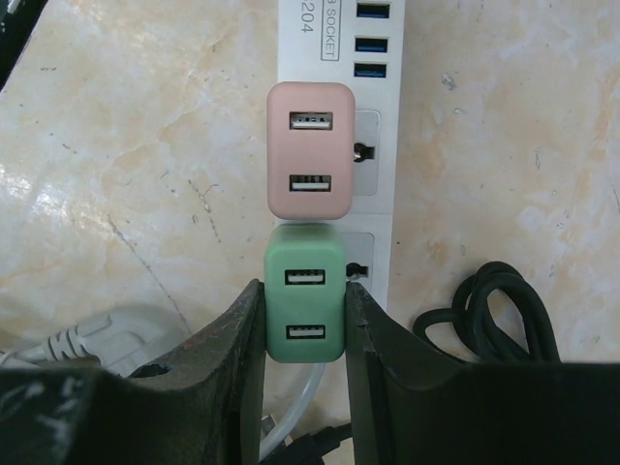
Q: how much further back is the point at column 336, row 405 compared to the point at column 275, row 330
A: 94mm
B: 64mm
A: A
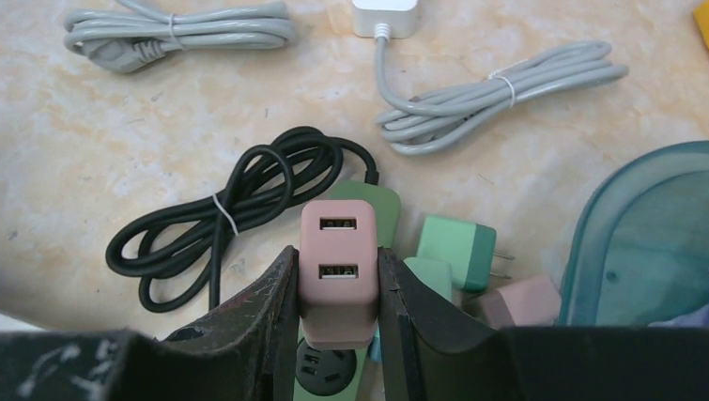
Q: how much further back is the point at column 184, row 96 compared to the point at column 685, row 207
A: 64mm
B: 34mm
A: A
